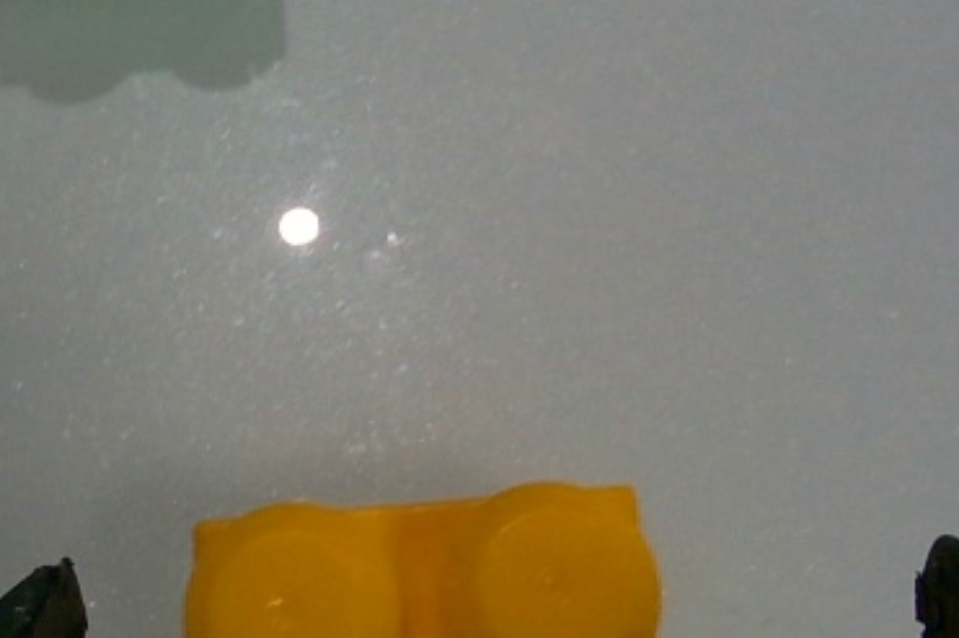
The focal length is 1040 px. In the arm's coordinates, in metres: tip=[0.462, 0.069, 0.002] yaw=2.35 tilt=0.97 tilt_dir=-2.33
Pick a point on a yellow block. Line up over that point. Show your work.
Yellow block: at (430, 618)
Where the gripper would land: (452, 612)
Offset right in the picture ≈ -0.003 m
Offset up in the picture ≈ 0.000 m
Picture right, in the arm's axes = (cos(yaw), sin(yaw)) = (cos(2.35), sin(2.35)) = (-0.703, 0.711)
Picture up, in the arm's axes = (-sin(yaw), cos(yaw)) = (-0.711, -0.703)
Move = offset right × picture right + offset up × picture up = -0.003 × (-0.703, 0.711) + 0.000 × (-0.711, -0.703) = (0.002, -0.002) m
Target = tip + move = (0.462, 0.069) + (0.002, -0.002) = (0.464, 0.067) m
Distance to move = √(0.002² + (-0.002)²) = 0.003 m
Lined up before the move (within 0.02 m)? 0.003 < 0.02, so yes
